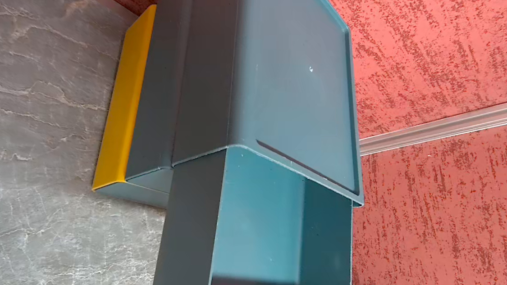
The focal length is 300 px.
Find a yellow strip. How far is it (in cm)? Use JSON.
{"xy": [110, 173], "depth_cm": 30.0}
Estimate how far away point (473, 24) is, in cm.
43.3
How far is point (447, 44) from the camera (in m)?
0.473
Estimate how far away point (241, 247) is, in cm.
27.4
